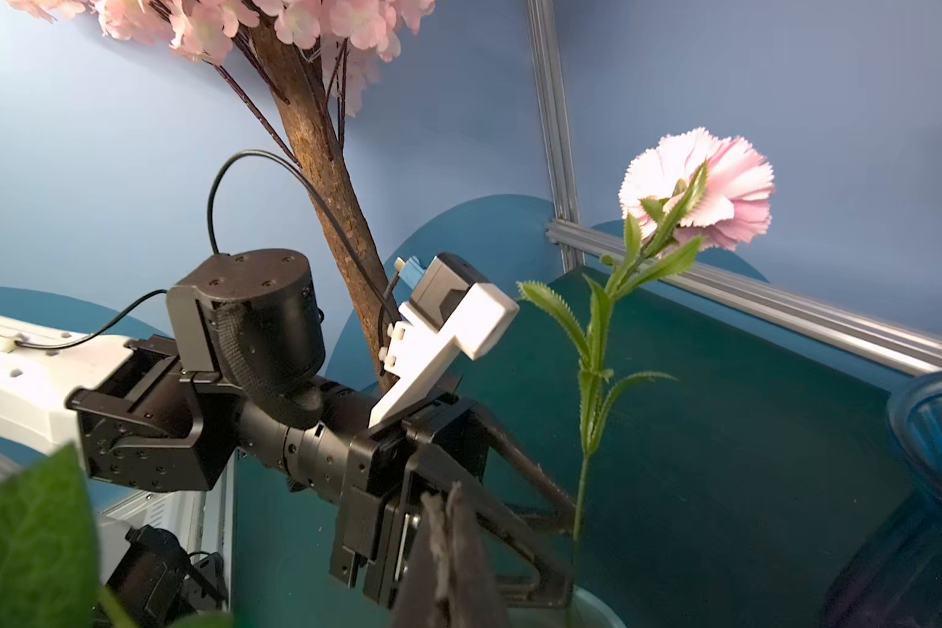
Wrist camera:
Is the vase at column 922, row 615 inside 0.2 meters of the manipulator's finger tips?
no

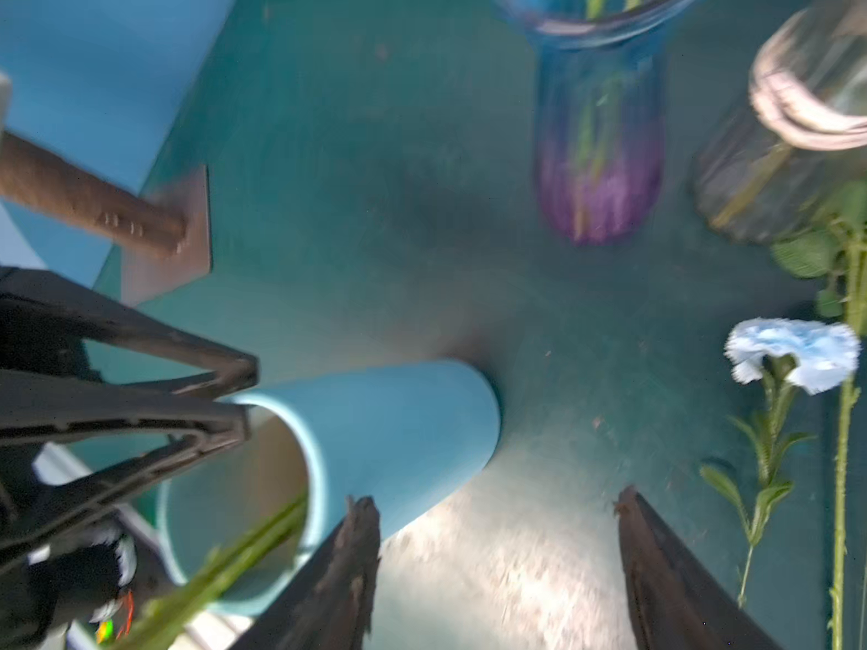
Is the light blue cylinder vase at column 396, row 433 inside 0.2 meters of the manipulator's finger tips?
yes

